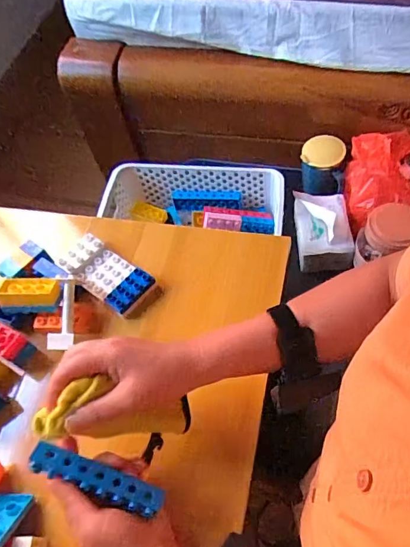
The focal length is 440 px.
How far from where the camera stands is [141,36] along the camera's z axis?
3.098 ft

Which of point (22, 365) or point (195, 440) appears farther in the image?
point (22, 365)

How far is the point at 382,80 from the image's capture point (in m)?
0.802

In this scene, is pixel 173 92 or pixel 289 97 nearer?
pixel 289 97

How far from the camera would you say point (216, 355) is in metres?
0.415

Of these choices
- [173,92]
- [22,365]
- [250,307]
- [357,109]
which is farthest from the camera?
[173,92]

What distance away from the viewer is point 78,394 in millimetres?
388

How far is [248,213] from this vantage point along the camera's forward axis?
83.0cm

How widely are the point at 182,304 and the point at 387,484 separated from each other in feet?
1.398

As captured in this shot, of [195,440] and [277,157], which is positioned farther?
[277,157]

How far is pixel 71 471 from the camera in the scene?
0.399 meters

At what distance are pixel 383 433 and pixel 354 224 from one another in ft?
2.086

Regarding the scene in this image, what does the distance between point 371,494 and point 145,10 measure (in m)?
0.907

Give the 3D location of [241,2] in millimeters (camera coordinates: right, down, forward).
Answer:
(74, -453, 830)

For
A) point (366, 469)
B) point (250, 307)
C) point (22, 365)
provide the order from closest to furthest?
point (366, 469) → point (22, 365) → point (250, 307)

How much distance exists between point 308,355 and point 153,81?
2.358 feet

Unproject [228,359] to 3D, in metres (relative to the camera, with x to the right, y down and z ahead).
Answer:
(0.026, 0.089, 0.419)

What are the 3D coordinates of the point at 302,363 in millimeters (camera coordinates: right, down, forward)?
(101, 95, 425)

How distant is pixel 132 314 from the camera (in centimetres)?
58.5

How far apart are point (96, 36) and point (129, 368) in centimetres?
82.7

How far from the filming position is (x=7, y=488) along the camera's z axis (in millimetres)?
479

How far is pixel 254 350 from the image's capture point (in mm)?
424

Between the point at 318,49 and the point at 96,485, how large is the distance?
78.8cm
